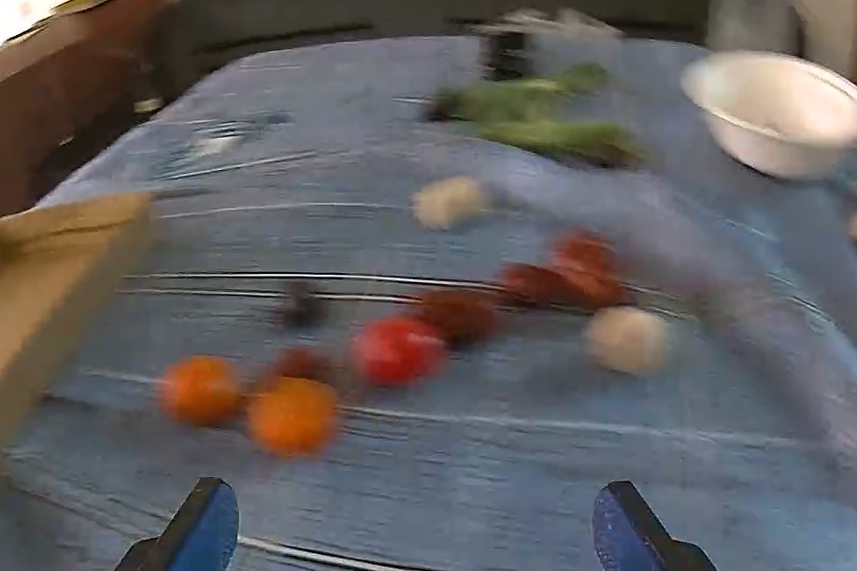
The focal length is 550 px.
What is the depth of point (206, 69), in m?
1.501
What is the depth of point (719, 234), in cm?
26.4
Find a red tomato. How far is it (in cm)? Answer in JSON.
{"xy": [394, 352], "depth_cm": 23.2}
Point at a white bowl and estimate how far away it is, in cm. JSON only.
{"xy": [787, 117], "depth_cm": 35.1}
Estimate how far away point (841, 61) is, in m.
1.032
